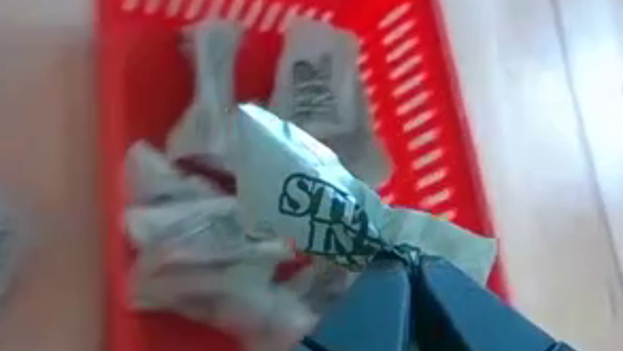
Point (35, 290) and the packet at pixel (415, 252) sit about 13 centimeters from each other.
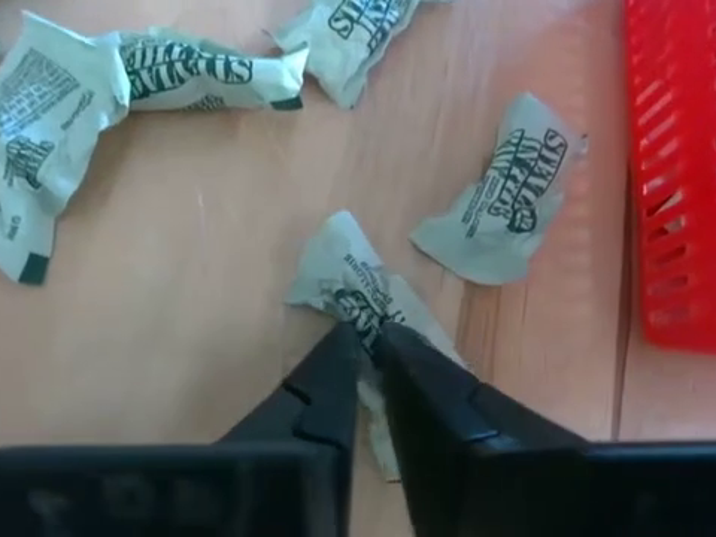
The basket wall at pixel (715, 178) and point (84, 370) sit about 14 centimeters from each other.
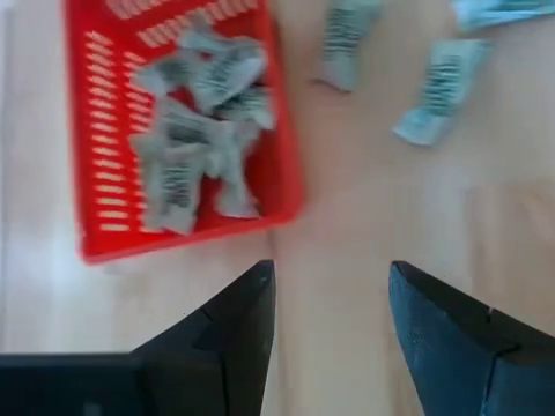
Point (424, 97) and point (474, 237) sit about 7 centimeters from each other.
